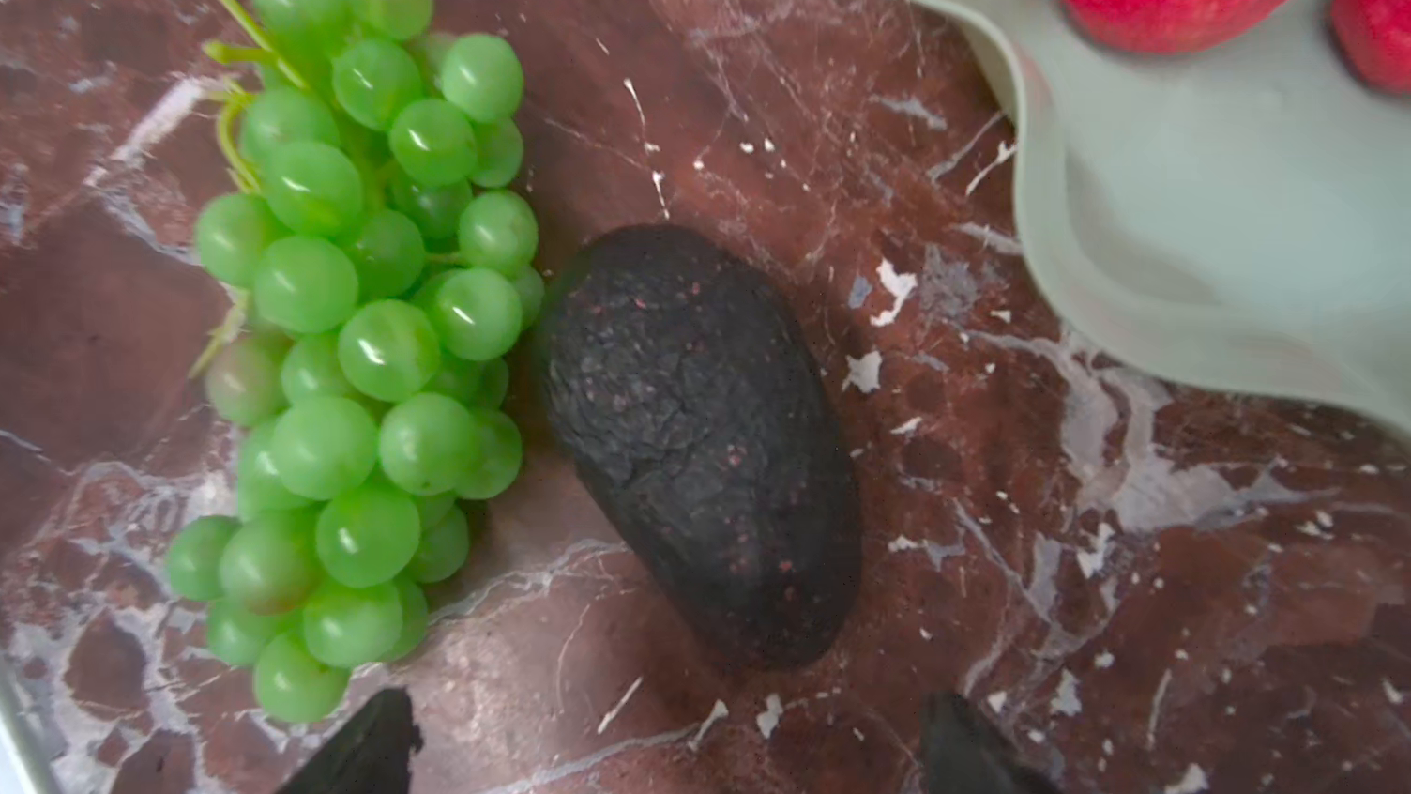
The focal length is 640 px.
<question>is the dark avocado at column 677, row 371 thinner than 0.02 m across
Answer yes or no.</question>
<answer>no</answer>
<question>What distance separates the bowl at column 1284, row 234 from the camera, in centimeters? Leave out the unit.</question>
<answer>15.9</answer>
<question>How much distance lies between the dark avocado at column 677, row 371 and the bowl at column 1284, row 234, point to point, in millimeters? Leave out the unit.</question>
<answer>164</answer>
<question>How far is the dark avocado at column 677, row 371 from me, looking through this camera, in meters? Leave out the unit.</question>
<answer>0.114</answer>
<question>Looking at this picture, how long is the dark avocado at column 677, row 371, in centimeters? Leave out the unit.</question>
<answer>8.4</answer>
